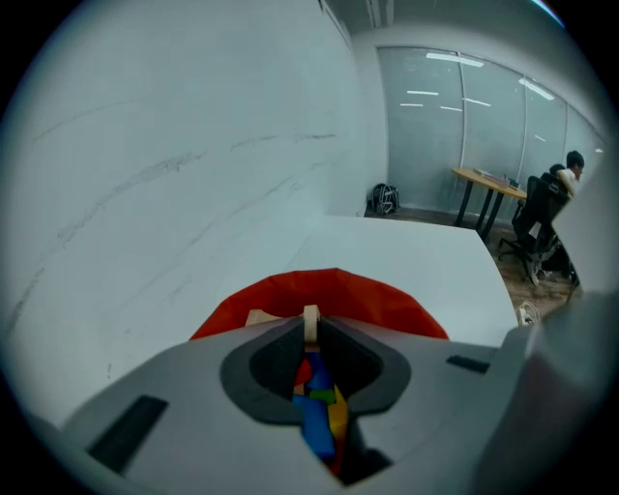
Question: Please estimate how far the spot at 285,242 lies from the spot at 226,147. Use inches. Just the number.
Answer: 9.9

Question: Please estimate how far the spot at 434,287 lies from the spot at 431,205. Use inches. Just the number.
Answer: 96.4

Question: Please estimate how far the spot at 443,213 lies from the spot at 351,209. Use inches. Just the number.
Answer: 76.7

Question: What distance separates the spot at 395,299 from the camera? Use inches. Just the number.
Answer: 3.5

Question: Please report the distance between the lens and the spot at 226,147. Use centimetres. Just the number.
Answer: 18.4

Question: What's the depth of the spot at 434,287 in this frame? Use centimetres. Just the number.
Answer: 25.8

